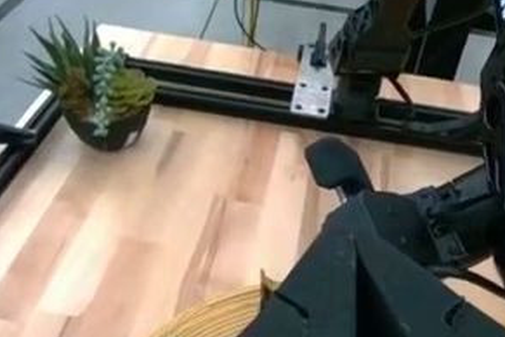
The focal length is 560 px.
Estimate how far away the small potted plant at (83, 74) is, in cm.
60.9
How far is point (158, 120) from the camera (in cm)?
71.5
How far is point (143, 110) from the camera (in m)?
0.646
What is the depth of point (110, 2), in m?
2.720
